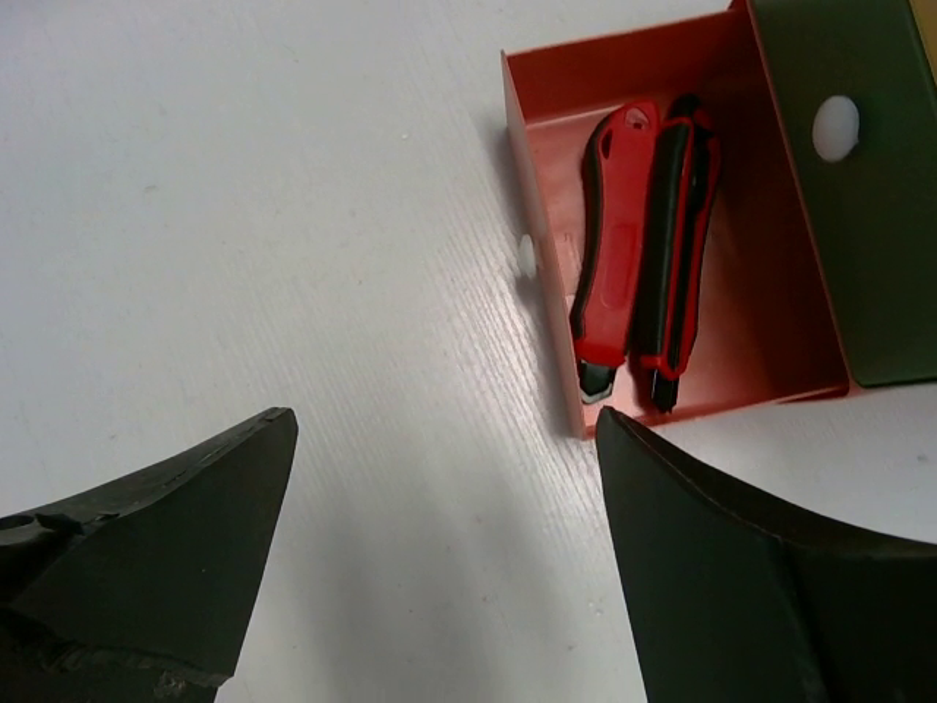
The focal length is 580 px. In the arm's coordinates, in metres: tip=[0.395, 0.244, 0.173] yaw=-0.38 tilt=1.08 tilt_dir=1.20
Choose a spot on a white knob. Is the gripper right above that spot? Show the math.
White knob: pixel (838, 116)
Where the gripper would land: (464, 448)
Gap right in the image ≈ 0.133 m
Gap up in the image ≈ 0.109 m
Image right, in the arm's axes = (cos(yaw), sin(yaw)) = (cos(-0.38), sin(-0.38)) = (0.929, -0.371)
Image up, in the arm's axes = (-sin(yaw), cos(yaw)) = (0.371, 0.929)
Move = gap right × image right + gap up × image up = 0.133 × (0.929, -0.371) + 0.109 × (0.371, 0.929) = (0.164, 0.052) m
New position = tip + move = (0.395, 0.244) + (0.164, 0.052) = (0.559, 0.296) m
Length of the move = √(0.164² + 0.052²) = 0.172 m
Lined up (within 0.02 m)? 0.172 ≥ 0.02, so no
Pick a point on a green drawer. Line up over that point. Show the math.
Green drawer: pixel (870, 201)
Where the gripper would land: (464, 448)
Gap right in the image ≈ 0.144 m
Gap up in the image ≈ 0.080 m
Image right, in the arm's axes = (cos(yaw), sin(yaw)) = (cos(-0.38), sin(-0.38)) = (0.929, -0.371)
Image up, in the arm's axes = (-sin(yaw), cos(yaw)) = (0.371, 0.929)
Move = gap right × image right + gap up × image up = 0.144 × (0.929, -0.371) + 0.080 × (0.371, 0.929) = (0.163, 0.021) m
New position = tip + move = (0.395, 0.244) + (0.163, 0.021) = (0.558, 0.265) m
Length of the move = √(0.163² + 0.021²) = 0.164 m
Lined up before the move (within 0.02 m)? 0.164 ≥ 0.02, so no
